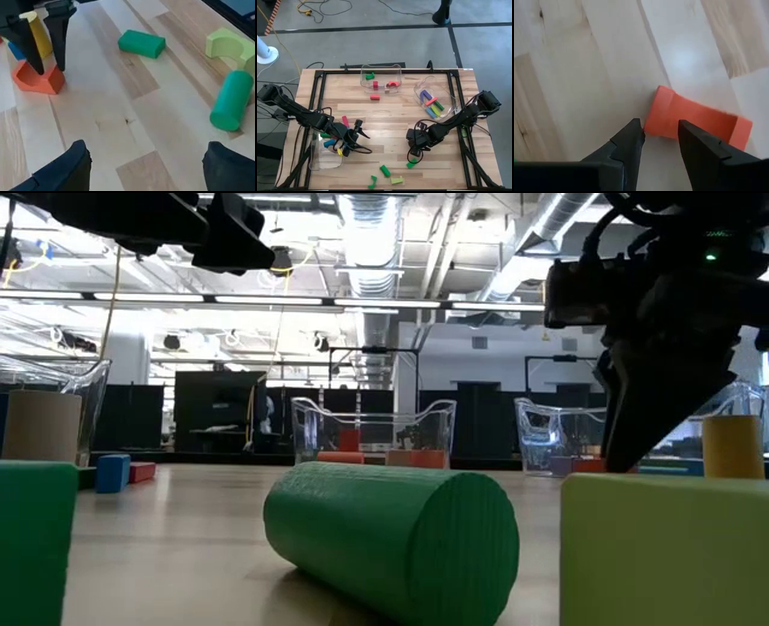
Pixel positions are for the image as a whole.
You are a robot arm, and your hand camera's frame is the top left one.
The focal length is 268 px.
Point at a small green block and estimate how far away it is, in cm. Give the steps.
Pixel: (142, 42)
Opposite edges: (120, 38), (164, 49)
Apparent size = sqrt((164 - 120)^2 + (49 - 38)^2) = 45 px
True size ≈ 6.4 cm
Distance from the camera = focal length * true size / apparent size = 268 * 6.4 / 45 = 38.1 cm
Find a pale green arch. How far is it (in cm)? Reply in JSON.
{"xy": [234, 47], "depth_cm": 31.7}
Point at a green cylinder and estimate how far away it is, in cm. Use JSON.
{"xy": [232, 99], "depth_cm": 26.5}
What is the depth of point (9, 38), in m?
0.311
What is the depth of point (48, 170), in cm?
7.8
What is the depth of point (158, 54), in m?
0.358
